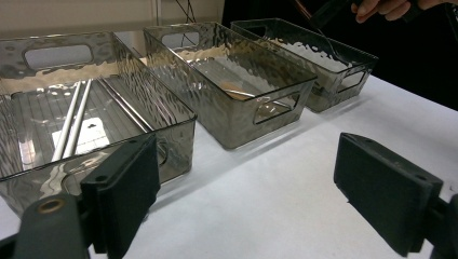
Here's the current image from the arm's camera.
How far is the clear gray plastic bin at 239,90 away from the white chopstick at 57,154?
approximately 11.1 in
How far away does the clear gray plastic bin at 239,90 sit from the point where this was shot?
approximately 16.6 in
